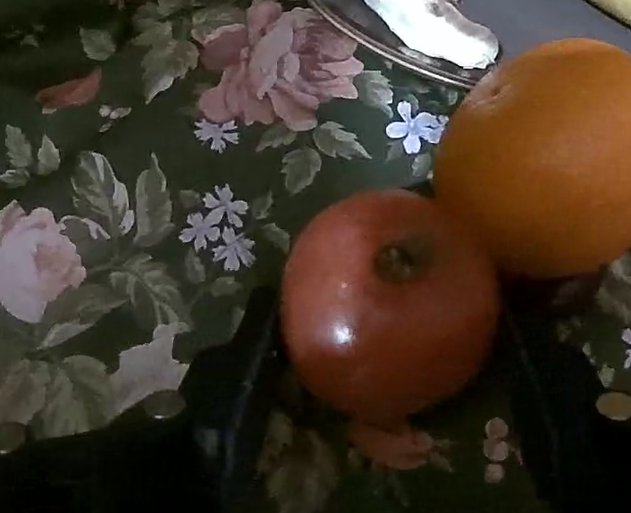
### Give the depth of point x=419, y=10 relative to the camera. Measure in centimetres. Just the number.
16.9

### need distance point x=29, y=130 to point x=192, y=27
Measure in centimetres. Just the number.
7.2

### Measured from the camera, is point x=424, y=109 farther than point x=492, y=432? (Y/N)
Y

